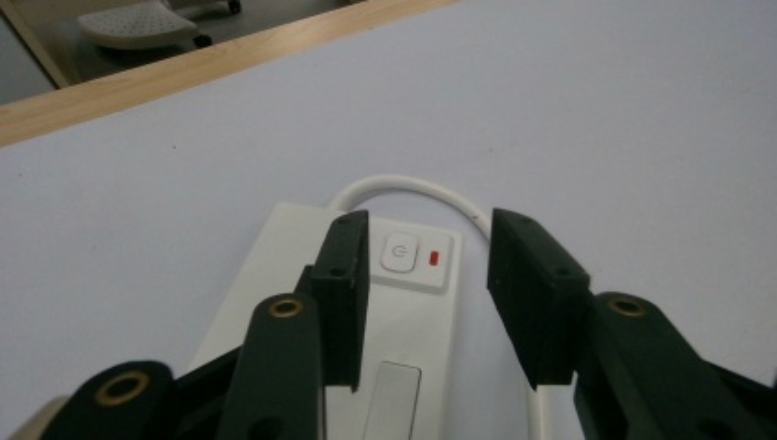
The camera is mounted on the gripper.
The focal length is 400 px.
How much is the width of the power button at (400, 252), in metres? ~0.013 m
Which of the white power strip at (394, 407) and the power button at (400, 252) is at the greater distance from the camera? the power button
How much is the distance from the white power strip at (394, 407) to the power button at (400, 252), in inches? ~2.3 in
